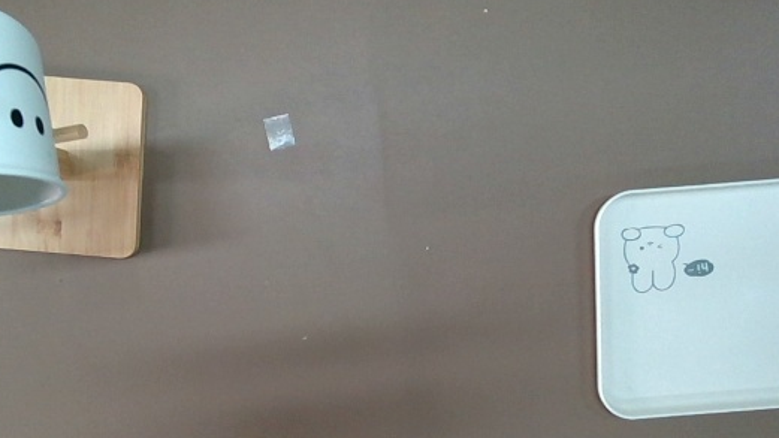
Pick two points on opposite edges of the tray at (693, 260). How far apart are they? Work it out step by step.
Physical span ≈ 21.7 cm
Edges: (692, 187), (696, 413)
Apparent span = √((696 - 692)² + (413 - 187)²) = 226 px
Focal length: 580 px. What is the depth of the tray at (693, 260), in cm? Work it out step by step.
Distance = focal length · physical span / apparent span = 580 · 21.7 / 226 = 55.7 cm
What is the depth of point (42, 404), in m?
0.565
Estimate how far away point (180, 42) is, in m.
0.526
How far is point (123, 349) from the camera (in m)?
0.558
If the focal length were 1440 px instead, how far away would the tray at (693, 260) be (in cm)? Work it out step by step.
Distance = focal length · physical span / apparent span = 1440 · 21.7 / 226 = 138.3 cm
